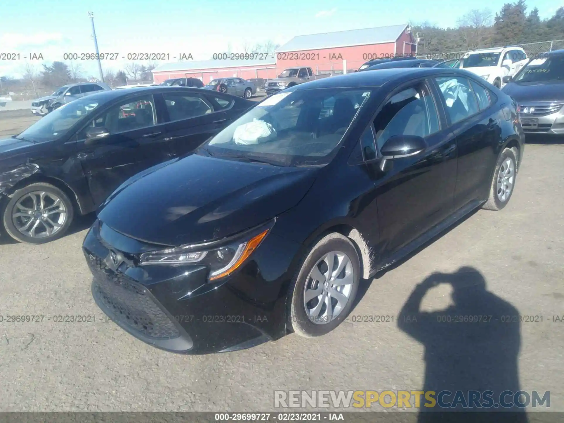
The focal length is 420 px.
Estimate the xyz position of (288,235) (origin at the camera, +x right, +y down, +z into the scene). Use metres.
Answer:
(0.04, 0.15, 2.59)

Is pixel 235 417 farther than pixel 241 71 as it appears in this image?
No

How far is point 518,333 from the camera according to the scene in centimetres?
292

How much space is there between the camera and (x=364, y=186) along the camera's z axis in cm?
305

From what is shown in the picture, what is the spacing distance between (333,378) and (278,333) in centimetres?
44

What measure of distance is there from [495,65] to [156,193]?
56.6 ft

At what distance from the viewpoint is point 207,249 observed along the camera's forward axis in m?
2.43

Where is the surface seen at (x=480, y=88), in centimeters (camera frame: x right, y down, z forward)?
(218, -135, 464)

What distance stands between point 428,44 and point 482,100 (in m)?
54.3

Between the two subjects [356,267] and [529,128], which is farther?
[529,128]

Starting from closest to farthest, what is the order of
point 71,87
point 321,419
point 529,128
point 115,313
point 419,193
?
1. point 321,419
2. point 115,313
3. point 419,193
4. point 529,128
5. point 71,87

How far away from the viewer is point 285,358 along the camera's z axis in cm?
286

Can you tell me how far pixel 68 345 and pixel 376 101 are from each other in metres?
3.00

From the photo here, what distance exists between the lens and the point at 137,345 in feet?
10.1

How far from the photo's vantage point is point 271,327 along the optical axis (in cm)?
261

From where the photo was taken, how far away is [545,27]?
161 ft

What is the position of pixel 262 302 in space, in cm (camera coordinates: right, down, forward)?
(-12, 54, 252)

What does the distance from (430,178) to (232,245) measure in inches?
79.0

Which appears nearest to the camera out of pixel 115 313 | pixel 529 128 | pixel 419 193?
pixel 115 313

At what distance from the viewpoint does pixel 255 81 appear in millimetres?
39084

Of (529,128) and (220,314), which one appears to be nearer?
(220,314)

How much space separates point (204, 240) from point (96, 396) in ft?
4.02

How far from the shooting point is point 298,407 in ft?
8.13
